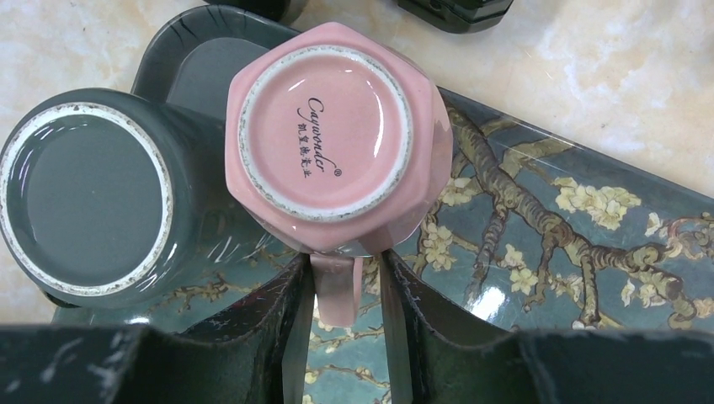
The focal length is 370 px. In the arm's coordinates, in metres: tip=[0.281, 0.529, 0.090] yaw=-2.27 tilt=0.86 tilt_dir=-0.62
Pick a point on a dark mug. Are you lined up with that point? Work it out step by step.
Dark mug: pixel (122, 216)
Going straight down, the gripper lands at: (347, 254)
Offset right in the picture: about -0.080 m
Offset up in the picture: about 0.015 m
Picture right, in the arm's axes = (cos(yaw), sin(yaw)) = (cos(-2.27), sin(-2.27)) = (-0.644, -0.765)
Picture up, in the arm's axes = (-sin(yaw), cos(yaw)) = (0.765, -0.644)
Move = offset right * picture right + offset up * picture up = -0.080 * (-0.644, -0.765) + 0.015 * (0.765, -0.644) = (0.063, 0.052) m
Goal = tip + move = (0.281, 0.529) + (0.063, 0.052) = (0.344, 0.581) m
Length of the move = sqrt(0.063^2 + 0.052^2) = 0.082 m
Lined up (within 0.02 m)? 0.082 >= 0.02, so no
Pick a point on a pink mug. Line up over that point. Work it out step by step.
Pink mug: pixel (340, 140)
Going straight down, the gripper lands at: (347, 254)
Offset right in the picture: about 0.004 m
Offset up in the picture: about 0.037 m
Picture right, in the arm's axes = (cos(yaw), sin(yaw)) = (cos(-2.27), sin(-2.27)) = (-0.644, -0.765)
Picture up, in the arm's axes = (-sin(yaw), cos(yaw)) = (0.765, -0.644)
Move = offset right * picture right + offset up * picture up = 0.004 * (-0.644, -0.765) + 0.037 * (0.765, -0.644) = (0.026, -0.027) m
Goal = tip + move = (0.281, 0.529) + (0.026, -0.027) = (0.307, 0.502) m
Length of the move = sqrt(0.026^2 + (-0.027)^2) = 0.037 m
Lined up before the move (within 0.02 m)? 0.037 >= 0.02, so no
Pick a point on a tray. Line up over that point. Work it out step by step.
Tray: pixel (561, 240)
Going straight down, the gripper lands at: (347, 254)
Offset right in the picture: about 0.113 m
Offset up in the picture: about 0.001 m
Picture right, in the arm's axes = (cos(yaw), sin(yaw)) = (cos(-2.27), sin(-2.27)) = (-0.644, -0.765)
Picture up, in the arm's axes = (-sin(yaw), cos(yaw)) = (0.765, -0.644)
Move = offset right * picture right + offset up * picture up = 0.113 * (-0.644, -0.765) + 0.001 * (0.765, -0.644) = (-0.072, -0.087) m
Goal = tip + move = (0.281, 0.529) + (-0.072, -0.087) = (0.209, 0.442) m
Length of the move = sqrt((-0.072)^2 + (-0.087)^2) = 0.113 m
Lined up before the move (within 0.02 m)? 0.113 >= 0.02, so no
